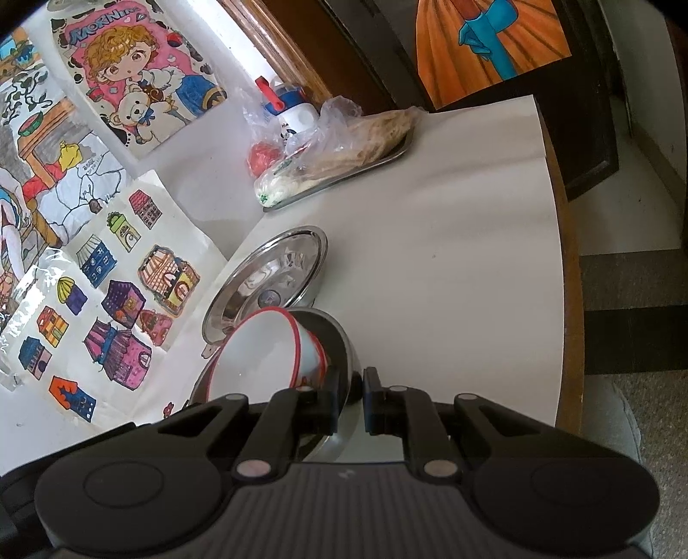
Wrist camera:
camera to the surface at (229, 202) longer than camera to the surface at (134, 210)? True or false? true
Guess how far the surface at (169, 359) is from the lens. 16.3 inches
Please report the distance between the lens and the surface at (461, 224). 10.5 inches
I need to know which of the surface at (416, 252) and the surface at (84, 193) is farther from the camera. the surface at (84, 193)
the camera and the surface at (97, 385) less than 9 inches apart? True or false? false
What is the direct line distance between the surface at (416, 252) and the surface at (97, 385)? 18.1 inches
